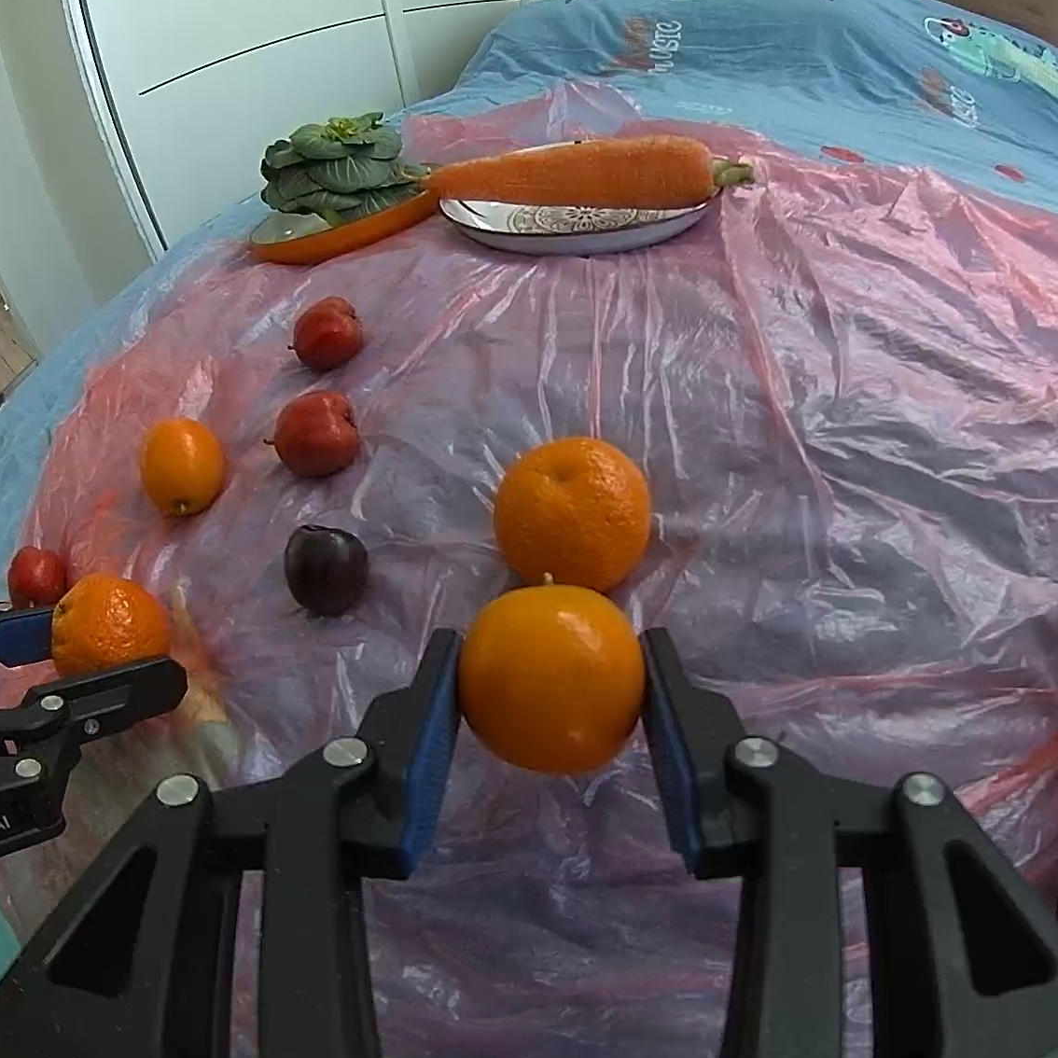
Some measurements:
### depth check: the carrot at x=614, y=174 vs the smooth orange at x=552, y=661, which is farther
The carrot lies farther out.

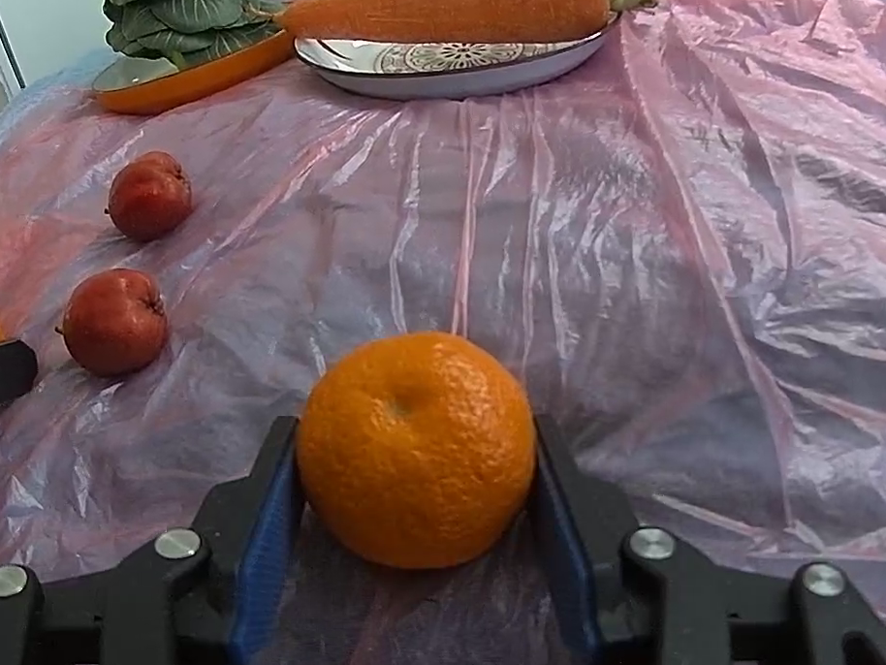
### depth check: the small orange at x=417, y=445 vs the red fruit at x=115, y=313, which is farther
The red fruit lies farther out.

